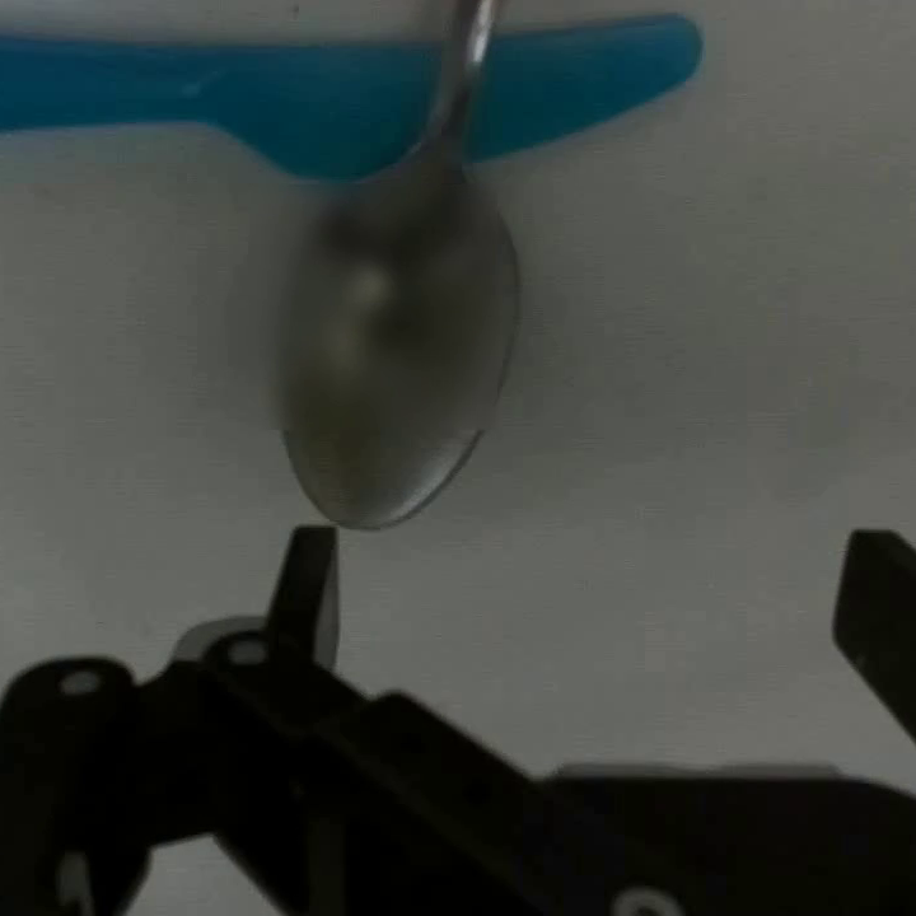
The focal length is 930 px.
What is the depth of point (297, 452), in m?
0.180
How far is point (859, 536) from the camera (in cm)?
15.4
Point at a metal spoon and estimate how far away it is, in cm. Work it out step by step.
Location: (403, 307)
Edge pixels: (312, 242), (517, 281)
Size in pixels = sqrt((517 - 312)^2 + (281 - 242)^2) = 209 px
True size: about 3.9 cm
Distance = focal length * true size / size in pixels = 930 * 3.9 / 209 = 17.4 cm
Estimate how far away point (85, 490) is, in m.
0.195
